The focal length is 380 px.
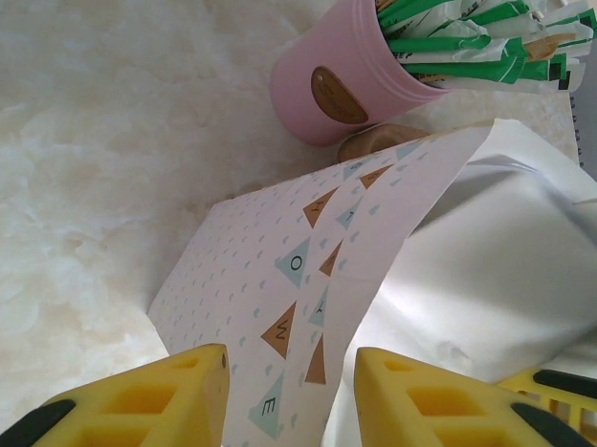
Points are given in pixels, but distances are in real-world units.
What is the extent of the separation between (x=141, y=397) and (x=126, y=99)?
29.4 centimetres

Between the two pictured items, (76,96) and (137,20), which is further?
(137,20)

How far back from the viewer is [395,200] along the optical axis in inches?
4.43

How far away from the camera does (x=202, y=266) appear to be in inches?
9.86

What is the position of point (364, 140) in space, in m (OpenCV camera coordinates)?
(0.056, -0.070, 0.321)

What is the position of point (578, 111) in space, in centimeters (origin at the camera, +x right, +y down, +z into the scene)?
(50.0, -20.1, 67.9)

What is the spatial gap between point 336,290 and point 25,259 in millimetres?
261

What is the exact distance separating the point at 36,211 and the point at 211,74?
7.30 inches

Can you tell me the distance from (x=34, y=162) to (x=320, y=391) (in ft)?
0.922

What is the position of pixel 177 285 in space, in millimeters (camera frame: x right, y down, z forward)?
(-90, 46, 278)

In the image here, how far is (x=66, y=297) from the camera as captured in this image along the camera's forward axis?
0.277 metres

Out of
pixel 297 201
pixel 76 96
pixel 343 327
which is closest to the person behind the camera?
pixel 343 327

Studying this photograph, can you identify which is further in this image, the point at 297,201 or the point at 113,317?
the point at 113,317

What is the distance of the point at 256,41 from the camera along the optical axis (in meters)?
0.366

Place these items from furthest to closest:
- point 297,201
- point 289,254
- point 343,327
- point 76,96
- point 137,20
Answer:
point 137,20 > point 76,96 > point 297,201 > point 289,254 > point 343,327

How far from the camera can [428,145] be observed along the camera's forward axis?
118 millimetres

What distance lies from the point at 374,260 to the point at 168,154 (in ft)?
0.861

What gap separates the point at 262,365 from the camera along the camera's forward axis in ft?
0.415

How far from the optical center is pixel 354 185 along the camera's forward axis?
14.0 centimetres

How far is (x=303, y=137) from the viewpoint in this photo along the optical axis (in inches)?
14.67

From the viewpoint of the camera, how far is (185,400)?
2.49 inches

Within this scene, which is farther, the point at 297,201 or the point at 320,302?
the point at 297,201

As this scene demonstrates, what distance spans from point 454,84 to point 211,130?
0.664 ft
